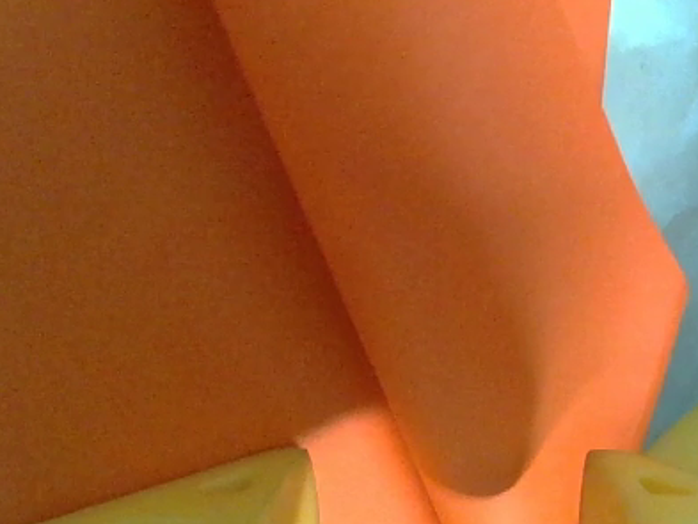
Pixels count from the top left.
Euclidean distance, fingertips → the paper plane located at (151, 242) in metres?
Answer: 0.050 meters
